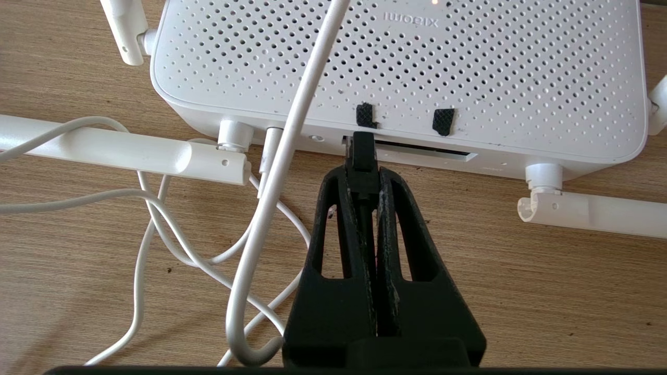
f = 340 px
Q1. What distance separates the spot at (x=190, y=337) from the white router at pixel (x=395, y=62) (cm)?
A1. About 15.6 centimeters

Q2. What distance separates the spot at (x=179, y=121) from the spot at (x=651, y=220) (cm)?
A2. About 23.1 centimeters

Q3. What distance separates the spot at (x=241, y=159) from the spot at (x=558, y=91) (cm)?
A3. About 13.9 centimeters

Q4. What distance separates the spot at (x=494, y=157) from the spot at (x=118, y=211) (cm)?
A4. About 18.3 centimeters

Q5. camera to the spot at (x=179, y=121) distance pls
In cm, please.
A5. About 17.9 centimeters

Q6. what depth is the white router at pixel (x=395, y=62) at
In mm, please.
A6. About 144 millimeters

